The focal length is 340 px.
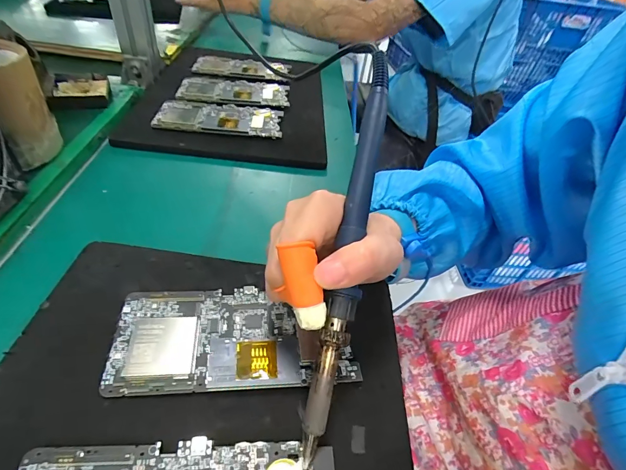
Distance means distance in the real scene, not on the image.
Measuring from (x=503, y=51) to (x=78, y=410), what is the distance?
964 millimetres

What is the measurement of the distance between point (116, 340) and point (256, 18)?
0.722m

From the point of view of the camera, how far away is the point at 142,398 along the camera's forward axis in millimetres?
192

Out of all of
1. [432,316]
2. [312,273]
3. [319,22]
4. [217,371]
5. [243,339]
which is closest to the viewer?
[312,273]

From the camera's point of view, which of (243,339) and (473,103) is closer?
(243,339)

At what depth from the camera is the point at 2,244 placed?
256 mm

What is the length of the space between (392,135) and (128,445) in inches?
34.26

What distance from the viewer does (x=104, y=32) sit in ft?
2.263

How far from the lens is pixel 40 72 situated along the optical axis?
15.58 inches

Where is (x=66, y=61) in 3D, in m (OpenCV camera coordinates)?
(-0.414, -0.290, 0.560)

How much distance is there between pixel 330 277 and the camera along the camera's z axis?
17.4 centimetres

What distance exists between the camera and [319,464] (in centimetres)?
17.8

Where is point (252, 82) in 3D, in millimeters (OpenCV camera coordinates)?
(-94, -230, 519)

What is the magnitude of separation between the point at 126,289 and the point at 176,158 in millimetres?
194

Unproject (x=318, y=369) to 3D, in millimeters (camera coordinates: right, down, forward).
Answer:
(3, 72, 180)

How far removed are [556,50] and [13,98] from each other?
1692 millimetres

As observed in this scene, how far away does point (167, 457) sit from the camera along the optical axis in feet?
0.556

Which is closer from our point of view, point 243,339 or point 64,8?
point 243,339

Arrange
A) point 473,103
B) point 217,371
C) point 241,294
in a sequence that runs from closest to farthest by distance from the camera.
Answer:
point 217,371, point 241,294, point 473,103

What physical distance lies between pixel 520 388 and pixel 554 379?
0.081 feet

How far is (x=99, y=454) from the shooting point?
0.546 ft

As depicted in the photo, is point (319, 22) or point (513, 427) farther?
point (319, 22)

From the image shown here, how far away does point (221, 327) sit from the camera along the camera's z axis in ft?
0.746
